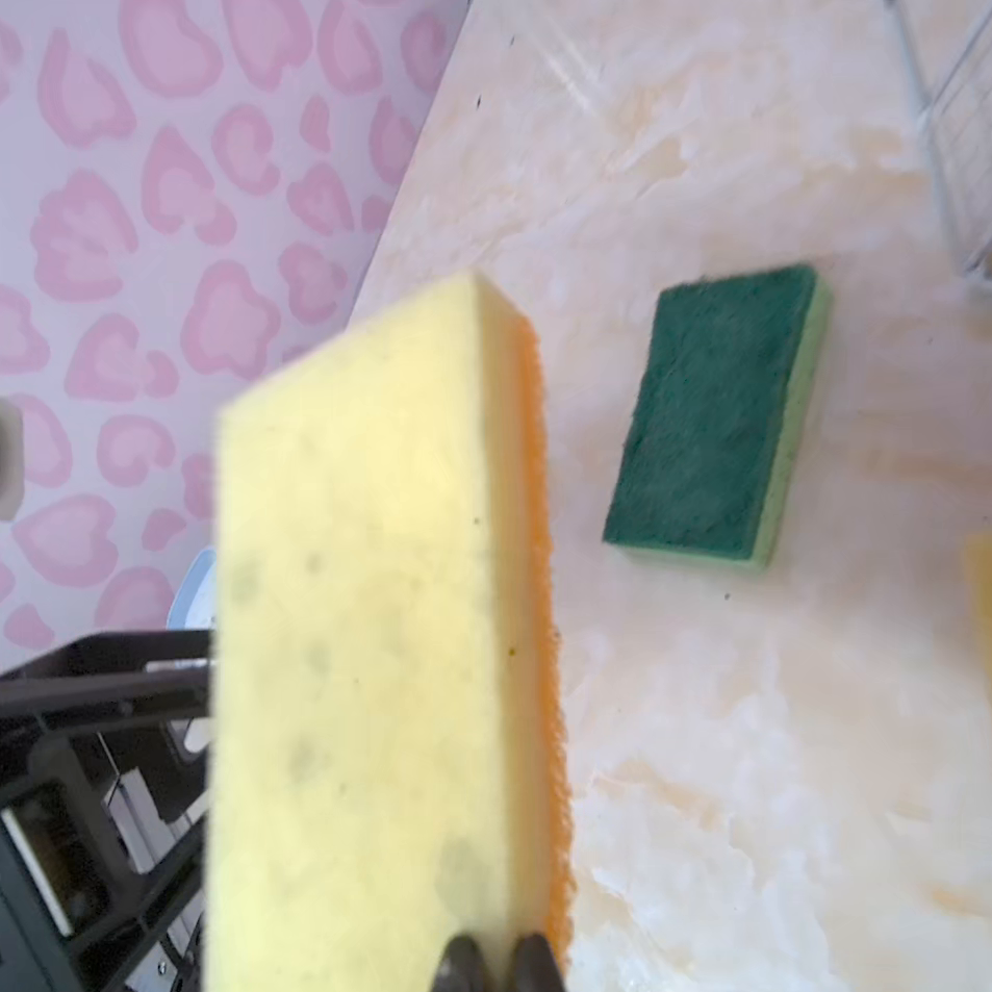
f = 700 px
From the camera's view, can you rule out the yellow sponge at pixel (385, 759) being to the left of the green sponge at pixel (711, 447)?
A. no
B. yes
A. no

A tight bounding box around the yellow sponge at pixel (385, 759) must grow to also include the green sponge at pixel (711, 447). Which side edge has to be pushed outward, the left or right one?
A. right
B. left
A. right

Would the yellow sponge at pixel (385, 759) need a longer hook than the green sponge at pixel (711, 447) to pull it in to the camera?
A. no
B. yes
A. no

